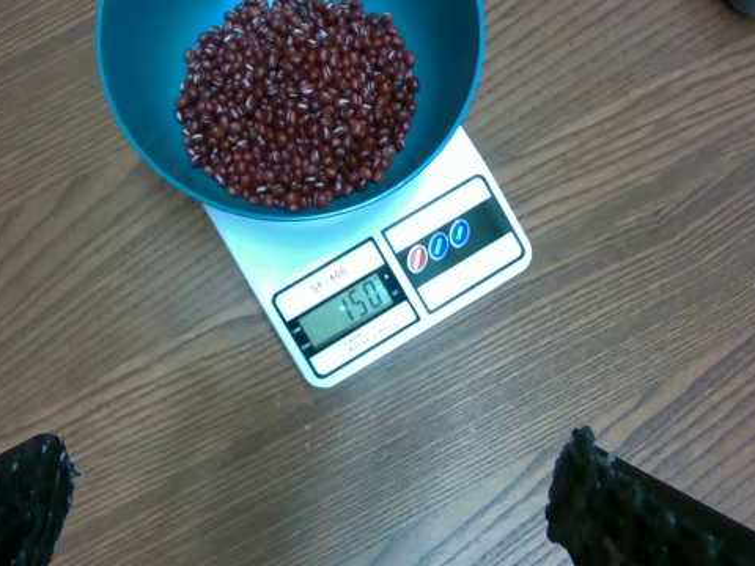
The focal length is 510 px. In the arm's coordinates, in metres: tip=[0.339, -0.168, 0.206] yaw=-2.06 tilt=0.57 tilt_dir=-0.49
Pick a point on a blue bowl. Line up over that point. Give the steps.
Blue bowl: at (148, 29)
Going straight down, the gripper lands at: (318, 384)
Gap right in the picture ≈ -0.084 m
Gap up in the picture ≈ 0.174 m
Picture right, in the arm's axes = (cos(yaw), sin(yaw)) = (cos(-2.06), sin(-2.06)) = (-0.470, -0.883)
Picture up, in the arm's axes = (-sin(yaw), cos(yaw)) = (0.883, -0.470)
Move = gap right × picture right + gap up × picture up = -0.084 × (-0.470, -0.883) + 0.174 × (0.883, -0.470) = (0.193, -0.008) m
Target = tip + move = (0.339, -0.168) + (0.193, -0.008) = (0.532, -0.176) m
Length of the move = √(0.193² + (-0.008)²) = 0.193 m
Already lined up (within 0.02 m)? 0.193 ≥ 0.02, so no
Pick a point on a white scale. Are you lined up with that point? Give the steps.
White scale: at (365, 274)
Going straight down, the gripper lands at: (318, 384)
Gap right in the picture ≈ 0.027 m
Gap up in the picture ≈ 0.063 m
Picture right, in the arm's axes = (cos(yaw), sin(yaw)) = (cos(-2.06), sin(-2.06)) = (-0.470, -0.883)
Picture up, in the arm's axes = (-sin(yaw), cos(yaw)) = (0.883, -0.470)
Move = gap right × picture right + gap up × picture up = 0.027 × (-0.470, -0.883) + 0.063 × (0.883, -0.470) = (0.043, -0.053) m
Target = tip + move = (0.339, -0.168) + (0.043, -0.053) = (0.382, -0.221) m
Length of the move = √(0.043² + (-0.053)²) = 0.068 m
Lined up (within 0.02 m)? 0.068 ≥ 0.02, so no
